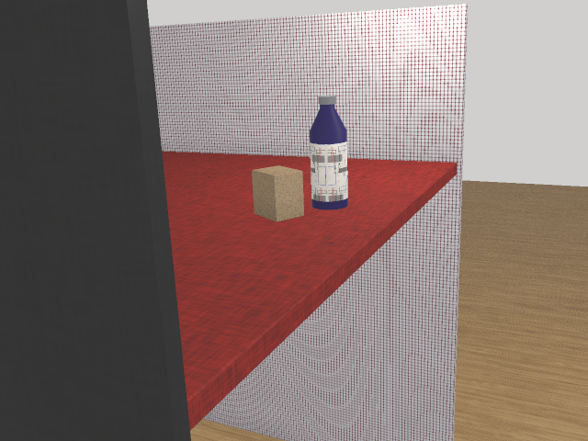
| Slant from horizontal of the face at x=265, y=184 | 90° |
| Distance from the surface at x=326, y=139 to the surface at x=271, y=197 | 13.9 centimetres |
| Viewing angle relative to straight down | 74° |
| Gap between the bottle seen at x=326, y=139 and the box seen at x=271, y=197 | 4.4 centimetres |
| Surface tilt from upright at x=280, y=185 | 0° |
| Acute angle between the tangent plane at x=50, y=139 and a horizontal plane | 90° |
